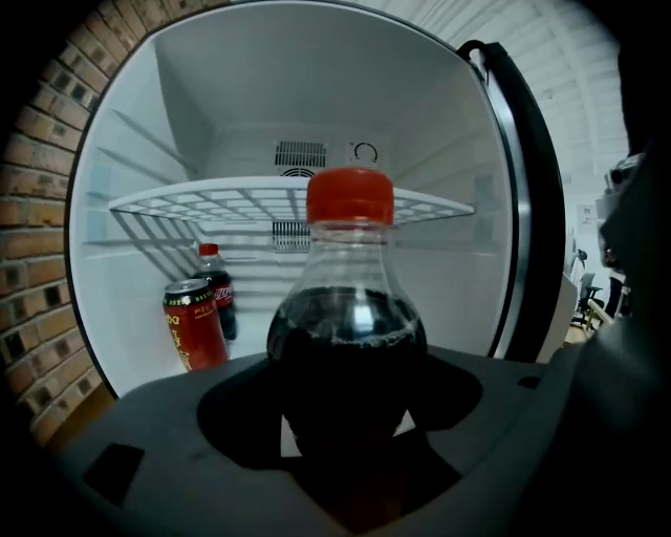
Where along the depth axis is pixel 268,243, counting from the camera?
Estimated at 25.9 centimeters.

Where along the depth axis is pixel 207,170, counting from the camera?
Estimated at 20.6 centimeters.

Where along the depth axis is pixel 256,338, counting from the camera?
Estimated at 27.6 centimeters.

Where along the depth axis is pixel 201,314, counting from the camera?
Estimated at 14.8 centimeters.

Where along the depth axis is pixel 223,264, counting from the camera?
Estimated at 24.4 centimeters.

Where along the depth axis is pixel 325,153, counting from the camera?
Estimated at 25.6 centimeters.

